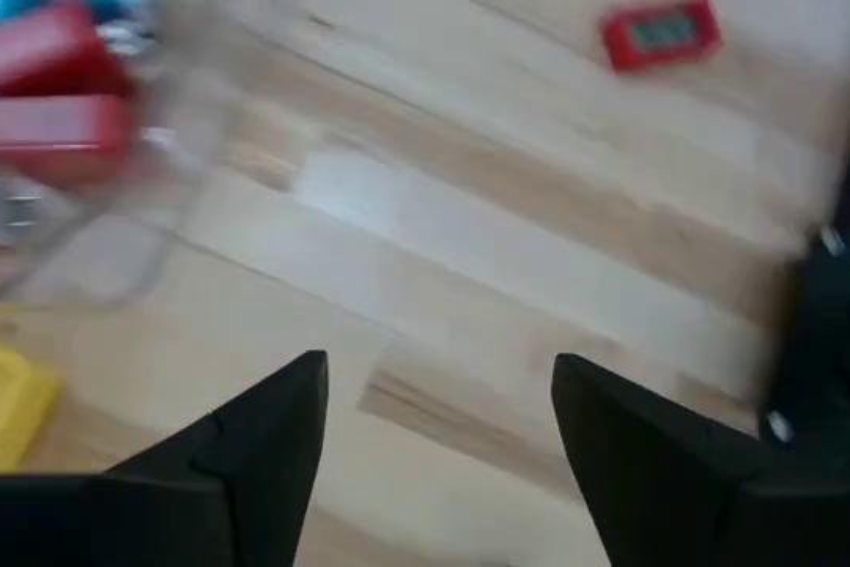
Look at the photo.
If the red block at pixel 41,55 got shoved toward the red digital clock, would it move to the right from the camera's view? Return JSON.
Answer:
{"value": "yes"}
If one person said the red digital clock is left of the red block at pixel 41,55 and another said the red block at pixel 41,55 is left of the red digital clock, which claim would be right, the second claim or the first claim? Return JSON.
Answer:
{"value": "the second claim"}
